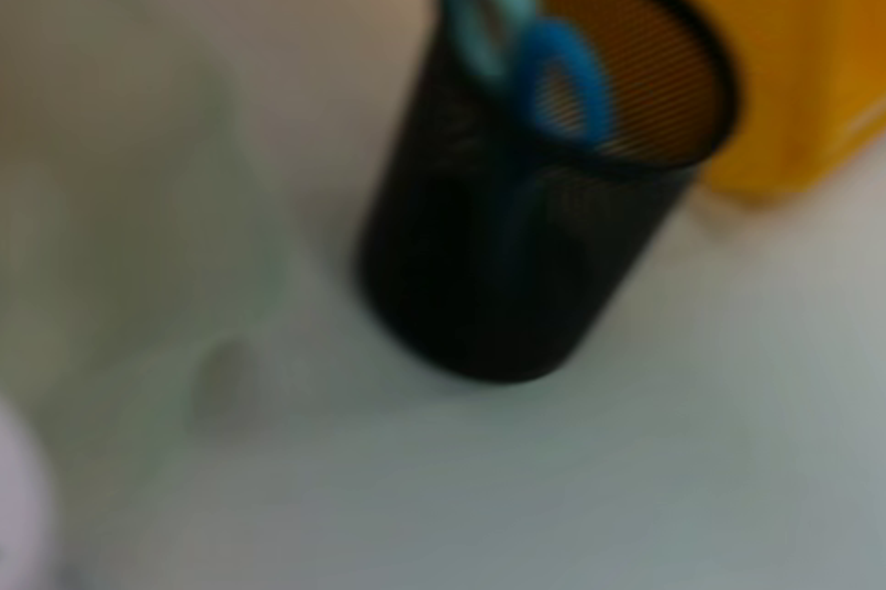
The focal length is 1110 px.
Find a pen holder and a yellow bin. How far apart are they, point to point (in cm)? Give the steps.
Pen holder: pixel (509, 228), depth ≈ 28.1 cm
Yellow bin: pixel (795, 32), depth ≈ 34.7 cm
Offset in the image plane ≈ 11.2 cm
Depth offset = 34.7 − 28.1 = 6.6 cm
Total distance = √(offset in the image plane² + depth offset²) = √(11.2² + 6.6²) = 13.0 cm
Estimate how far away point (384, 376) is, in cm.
33.6
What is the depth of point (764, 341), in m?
0.40
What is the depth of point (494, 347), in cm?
32.1
